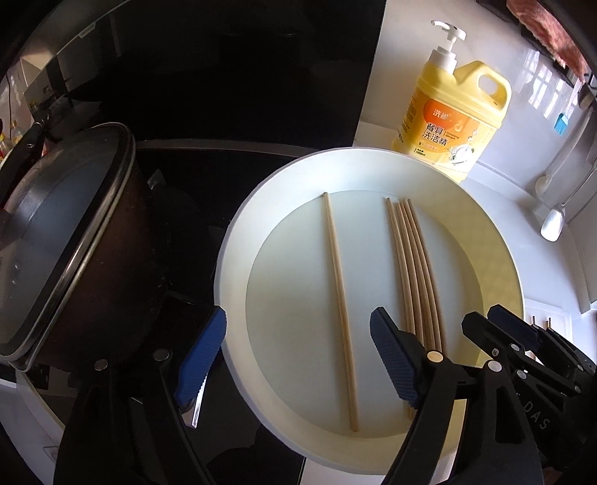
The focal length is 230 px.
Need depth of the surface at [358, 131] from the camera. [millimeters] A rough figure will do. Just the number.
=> 341
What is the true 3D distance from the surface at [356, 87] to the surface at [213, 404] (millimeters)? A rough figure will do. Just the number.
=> 372
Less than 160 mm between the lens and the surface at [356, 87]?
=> no
